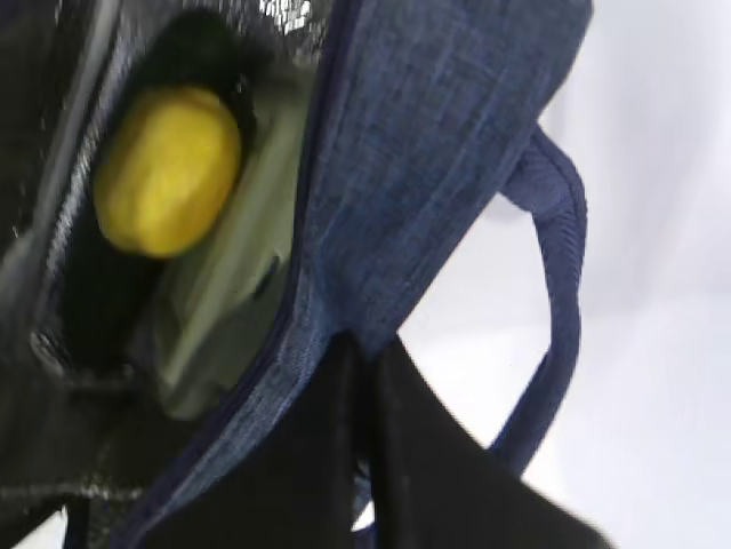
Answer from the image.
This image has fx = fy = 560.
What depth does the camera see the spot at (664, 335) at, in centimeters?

Approx. 33.2 centimeters.

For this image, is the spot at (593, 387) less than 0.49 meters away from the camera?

Yes.

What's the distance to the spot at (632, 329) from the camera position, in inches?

Approx. 13.1 inches.

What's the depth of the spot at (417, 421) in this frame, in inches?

Approx. 3.3 inches.

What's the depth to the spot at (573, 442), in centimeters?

Approx. 33.4 centimeters.

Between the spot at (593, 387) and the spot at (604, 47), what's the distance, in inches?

Approx. 7.9 inches.

